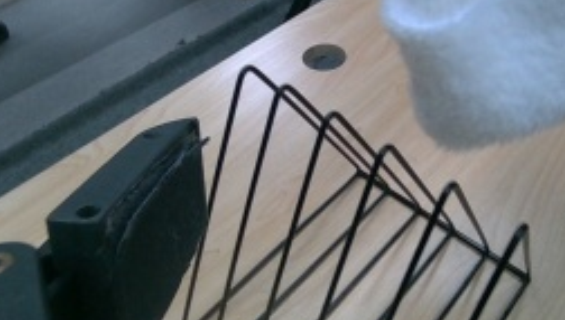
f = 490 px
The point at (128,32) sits 167 centimetres from the camera.
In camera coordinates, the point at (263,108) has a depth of 49 centimetres.
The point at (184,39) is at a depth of 161 centimetres.
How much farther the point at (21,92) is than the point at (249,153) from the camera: 106 centimetres.
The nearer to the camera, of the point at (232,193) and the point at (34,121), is the point at (232,193).
